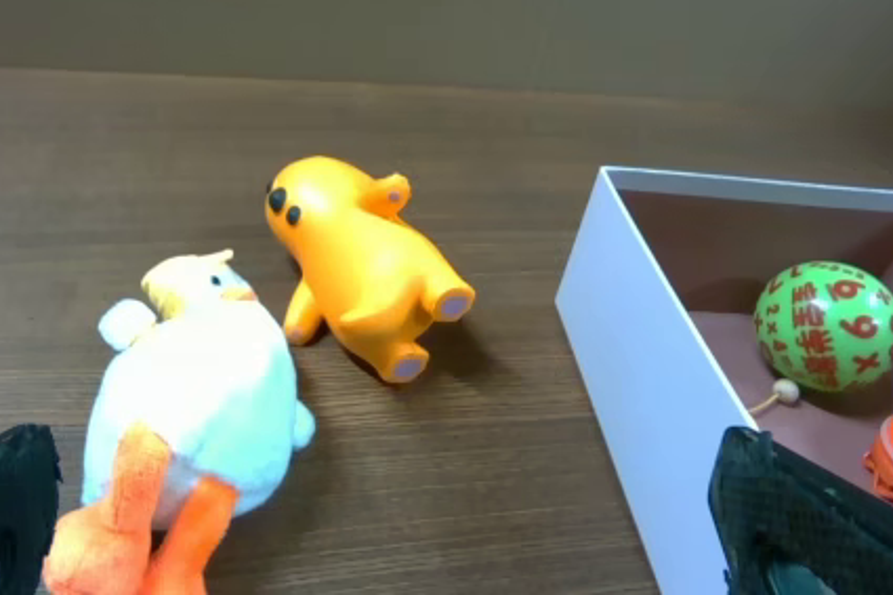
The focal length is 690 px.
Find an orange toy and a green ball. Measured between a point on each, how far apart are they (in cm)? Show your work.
Orange toy: pixel (379, 286), depth ≈ 30.6 cm
Green ball: pixel (828, 320), depth ≈ 32.3 cm
Offset across the image ≈ 21.5 cm
Depth offset = 32.3 - 30.6 = 1.7 cm
Straight-line distance = √(offset across the image² + depth offset²) = √(21.5² + 1.7²) = 21.6 cm
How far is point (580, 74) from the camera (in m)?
0.653
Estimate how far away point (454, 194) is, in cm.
48.2
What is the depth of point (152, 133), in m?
0.503
